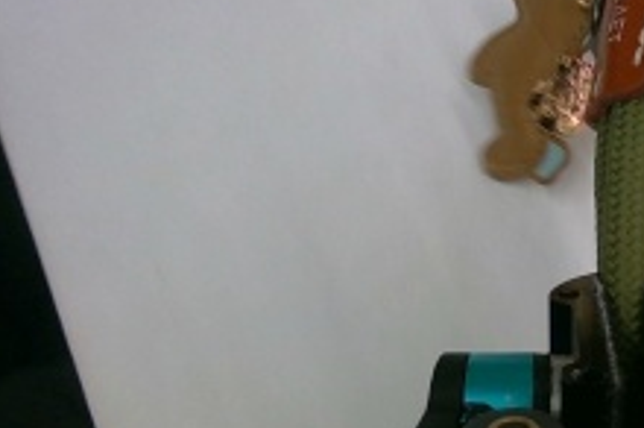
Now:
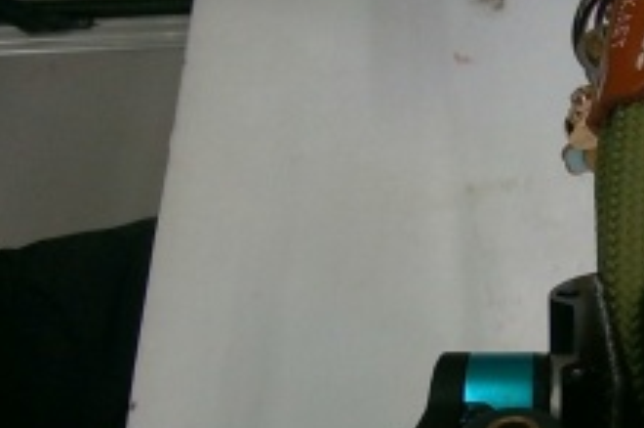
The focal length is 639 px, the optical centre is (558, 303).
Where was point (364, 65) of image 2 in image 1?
out of view
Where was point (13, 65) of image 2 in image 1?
out of view
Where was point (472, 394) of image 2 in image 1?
on the gripper
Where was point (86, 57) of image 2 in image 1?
out of view
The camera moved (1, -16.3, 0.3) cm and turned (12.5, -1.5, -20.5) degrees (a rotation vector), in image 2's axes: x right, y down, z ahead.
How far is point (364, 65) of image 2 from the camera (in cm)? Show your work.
Same point in image 1: out of view, so can't triangulate
Depth by eye ≈ 33.7 cm
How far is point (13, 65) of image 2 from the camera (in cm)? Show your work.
Same point in image 1: out of view, so can't triangulate
Depth by eye ≈ 143.0 cm
